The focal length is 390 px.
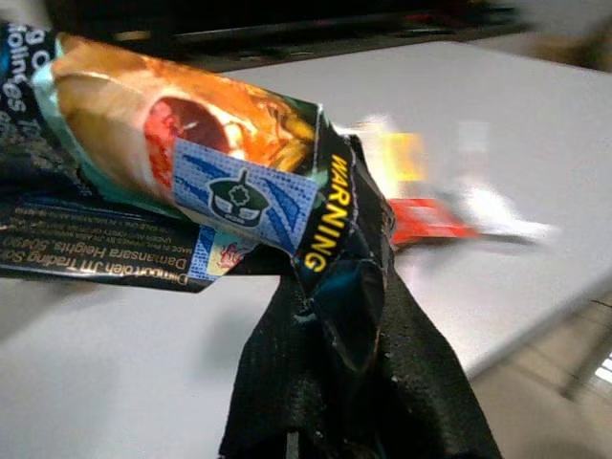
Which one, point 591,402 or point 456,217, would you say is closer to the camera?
point 456,217

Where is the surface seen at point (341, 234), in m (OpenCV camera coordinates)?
(0.005, 0.002, 0.061)

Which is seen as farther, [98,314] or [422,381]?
[98,314]

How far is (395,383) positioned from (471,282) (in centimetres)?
24.4

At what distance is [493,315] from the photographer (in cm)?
25.6

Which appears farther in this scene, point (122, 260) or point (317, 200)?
point (122, 260)

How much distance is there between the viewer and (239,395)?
0.204ft

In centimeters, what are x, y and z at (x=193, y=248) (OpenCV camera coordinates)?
(-2.4, 0.5, 8.3)

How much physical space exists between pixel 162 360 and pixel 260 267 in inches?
6.92

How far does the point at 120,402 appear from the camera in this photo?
20.5 centimetres

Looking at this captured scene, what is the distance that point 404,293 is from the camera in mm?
74

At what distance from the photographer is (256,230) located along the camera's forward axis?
6.5cm

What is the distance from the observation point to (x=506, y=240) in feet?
1.037

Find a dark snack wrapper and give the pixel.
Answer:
(190, 183)

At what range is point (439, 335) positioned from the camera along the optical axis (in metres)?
0.070

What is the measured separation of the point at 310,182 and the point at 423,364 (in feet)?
0.113

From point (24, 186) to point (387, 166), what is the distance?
0.282 meters

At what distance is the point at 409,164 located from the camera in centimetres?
34.5
